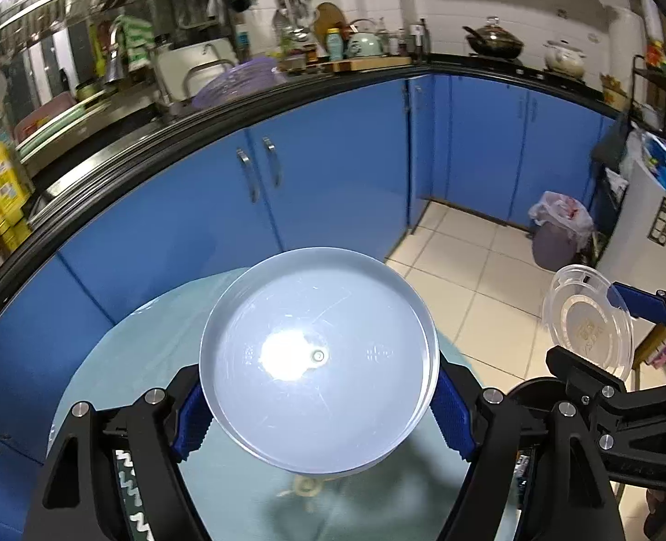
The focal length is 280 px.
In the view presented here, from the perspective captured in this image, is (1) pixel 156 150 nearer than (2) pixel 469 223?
Yes

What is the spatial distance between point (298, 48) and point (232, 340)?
4.288 ft

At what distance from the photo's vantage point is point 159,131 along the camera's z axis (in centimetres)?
37.0

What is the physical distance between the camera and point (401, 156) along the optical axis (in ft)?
3.310

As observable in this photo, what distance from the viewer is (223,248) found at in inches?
19.51

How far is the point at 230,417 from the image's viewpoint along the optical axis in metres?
0.064

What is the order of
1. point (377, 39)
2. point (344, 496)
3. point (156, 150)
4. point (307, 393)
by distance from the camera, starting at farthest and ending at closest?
point (377, 39), point (156, 150), point (344, 496), point (307, 393)

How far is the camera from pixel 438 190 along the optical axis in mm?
1453

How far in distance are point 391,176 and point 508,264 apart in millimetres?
681

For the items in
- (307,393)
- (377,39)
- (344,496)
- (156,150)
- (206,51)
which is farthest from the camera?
(377,39)

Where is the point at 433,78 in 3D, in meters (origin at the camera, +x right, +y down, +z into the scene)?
(0.472, -0.887, 1.034)

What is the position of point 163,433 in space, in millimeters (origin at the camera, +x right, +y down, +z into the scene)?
(-44, 43, 55)

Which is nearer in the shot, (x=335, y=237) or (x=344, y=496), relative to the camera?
(x=344, y=496)

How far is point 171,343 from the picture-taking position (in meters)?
0.304

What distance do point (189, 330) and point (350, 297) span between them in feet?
0.991

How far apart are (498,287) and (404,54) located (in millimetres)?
1304

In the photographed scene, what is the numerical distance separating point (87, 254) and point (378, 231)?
3.053 ft

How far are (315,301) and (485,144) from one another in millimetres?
1398

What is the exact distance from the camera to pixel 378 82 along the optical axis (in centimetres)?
70.9

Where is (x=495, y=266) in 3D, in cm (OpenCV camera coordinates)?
(73.0, -1.6, 112.4)

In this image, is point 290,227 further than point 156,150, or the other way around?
point 290,227

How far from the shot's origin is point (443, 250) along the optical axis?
48.90 inches

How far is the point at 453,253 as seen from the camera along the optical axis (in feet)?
3.995
